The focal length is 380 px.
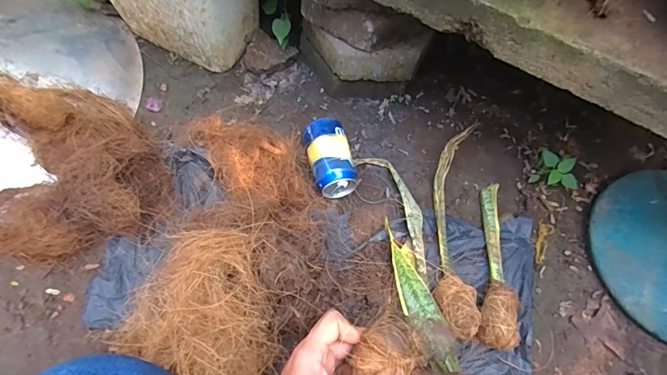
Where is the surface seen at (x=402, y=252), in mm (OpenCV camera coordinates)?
(100, 95, 556)

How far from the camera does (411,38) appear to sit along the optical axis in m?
0.574

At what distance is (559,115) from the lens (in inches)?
26.59

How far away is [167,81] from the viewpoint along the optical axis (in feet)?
2.253

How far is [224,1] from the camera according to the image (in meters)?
0.571

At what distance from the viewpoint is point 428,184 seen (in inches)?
24.21

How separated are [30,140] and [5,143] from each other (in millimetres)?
29

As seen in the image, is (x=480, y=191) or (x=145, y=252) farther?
(x=480, y=191)

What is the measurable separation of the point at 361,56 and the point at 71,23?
0.531 meters

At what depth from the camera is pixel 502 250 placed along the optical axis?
0.564 m

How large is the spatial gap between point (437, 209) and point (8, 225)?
57.3 cm

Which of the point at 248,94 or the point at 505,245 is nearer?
the point at 505,245

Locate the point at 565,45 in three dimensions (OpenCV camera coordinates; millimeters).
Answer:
(220, -135, 361)

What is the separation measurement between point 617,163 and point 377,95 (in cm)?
42.5

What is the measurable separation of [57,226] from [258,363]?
31.0 centimetres

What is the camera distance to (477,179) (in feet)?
2.045

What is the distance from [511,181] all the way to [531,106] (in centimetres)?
16.1

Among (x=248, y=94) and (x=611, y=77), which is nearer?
(x=611, y=77)

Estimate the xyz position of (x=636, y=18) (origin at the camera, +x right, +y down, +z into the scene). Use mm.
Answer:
(299, -167, 374)

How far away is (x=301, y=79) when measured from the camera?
0.694 meters

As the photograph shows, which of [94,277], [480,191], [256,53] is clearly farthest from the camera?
[256,53]

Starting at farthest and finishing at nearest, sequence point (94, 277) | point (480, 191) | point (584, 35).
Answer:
1. point (480, 191)
2. point (94, 277)
3. point (584, 35)

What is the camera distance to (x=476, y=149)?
0.647 metres
